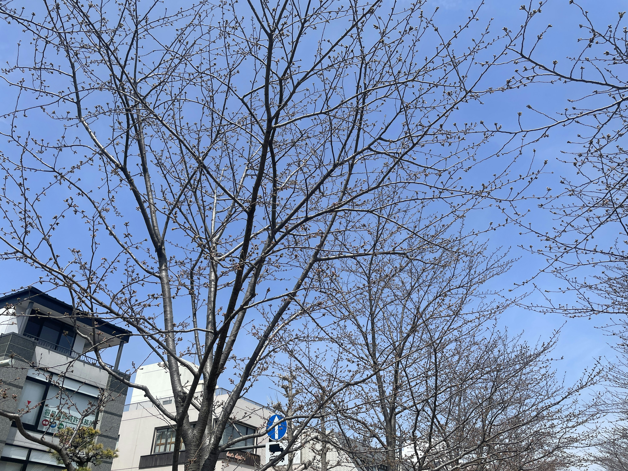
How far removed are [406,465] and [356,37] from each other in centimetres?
729

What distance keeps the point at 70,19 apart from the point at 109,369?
3962 millimetres

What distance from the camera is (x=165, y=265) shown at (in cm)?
548

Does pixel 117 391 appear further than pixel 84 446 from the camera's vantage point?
Yes

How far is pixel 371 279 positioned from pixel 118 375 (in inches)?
215

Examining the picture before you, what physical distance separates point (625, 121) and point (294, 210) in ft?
13.4

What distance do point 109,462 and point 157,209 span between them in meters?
17.9

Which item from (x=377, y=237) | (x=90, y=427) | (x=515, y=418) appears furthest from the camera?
(x=515, y=418)

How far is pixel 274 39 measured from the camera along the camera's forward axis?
4.11m

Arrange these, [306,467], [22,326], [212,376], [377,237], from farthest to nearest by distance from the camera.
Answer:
[22,326]
[306,467]
[377,237]
[212,376]

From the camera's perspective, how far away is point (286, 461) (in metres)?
17.8

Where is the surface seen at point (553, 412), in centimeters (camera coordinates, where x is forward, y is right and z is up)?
(959, 537, -397)

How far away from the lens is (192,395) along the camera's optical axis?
3.94m

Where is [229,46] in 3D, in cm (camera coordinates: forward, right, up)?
(512, -101, 226)

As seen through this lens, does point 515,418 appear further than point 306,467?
Yes

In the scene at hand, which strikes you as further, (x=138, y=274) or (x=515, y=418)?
(x=515, y=418)

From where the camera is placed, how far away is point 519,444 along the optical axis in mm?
10164

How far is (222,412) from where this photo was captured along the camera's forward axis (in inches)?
189

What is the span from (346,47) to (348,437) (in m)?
6.85

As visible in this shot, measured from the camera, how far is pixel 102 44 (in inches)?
196

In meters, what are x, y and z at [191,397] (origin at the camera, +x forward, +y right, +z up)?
(3.98, -1.14, -1.51)

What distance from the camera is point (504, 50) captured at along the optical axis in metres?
4.42

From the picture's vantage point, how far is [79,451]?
7.98 m
